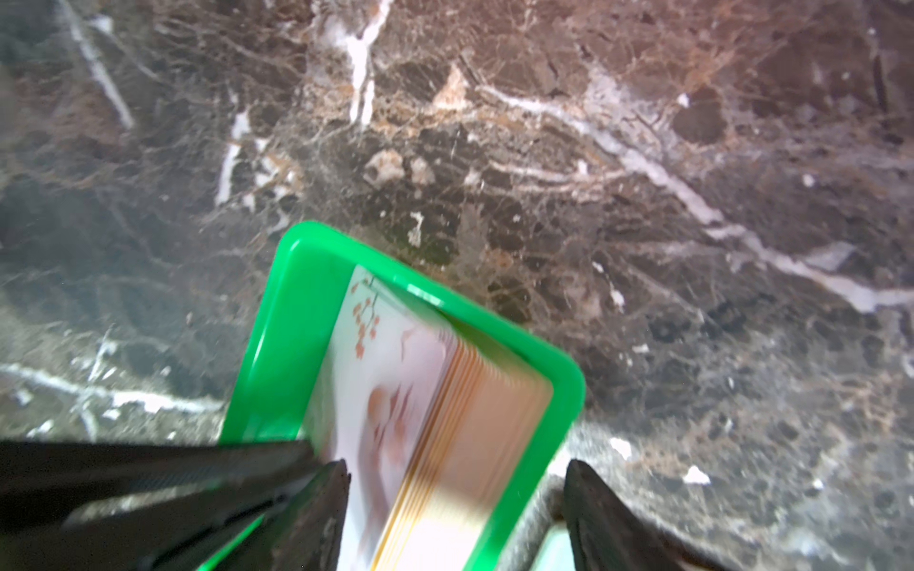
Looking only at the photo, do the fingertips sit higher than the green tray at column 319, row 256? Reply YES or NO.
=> NO
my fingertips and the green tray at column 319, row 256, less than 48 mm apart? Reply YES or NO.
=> NO
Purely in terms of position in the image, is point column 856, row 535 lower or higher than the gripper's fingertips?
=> lower
